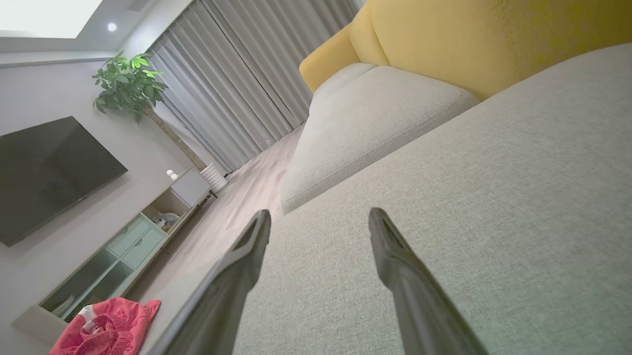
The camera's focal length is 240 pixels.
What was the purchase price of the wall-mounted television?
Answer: The photo cannot show that.
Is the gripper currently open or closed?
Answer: It is open.
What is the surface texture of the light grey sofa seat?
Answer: The seat has a woven fabric texture with fine, mottled flecks.
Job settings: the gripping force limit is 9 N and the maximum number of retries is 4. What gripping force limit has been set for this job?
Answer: The gripping force limit is set to 9 N.
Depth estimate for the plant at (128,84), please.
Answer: 2.70 m.
